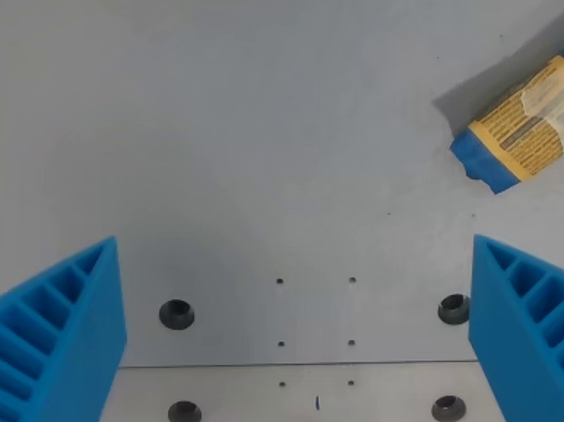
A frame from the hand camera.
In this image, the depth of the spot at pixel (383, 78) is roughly 15.6 inches.
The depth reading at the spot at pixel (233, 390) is 18.2 inches.
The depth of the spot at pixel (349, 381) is 18.1 inches.
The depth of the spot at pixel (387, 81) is 15.7 inches.
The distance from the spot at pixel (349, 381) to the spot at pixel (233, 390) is 2.4 inches.
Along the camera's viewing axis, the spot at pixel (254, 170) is 16.3 inches out.
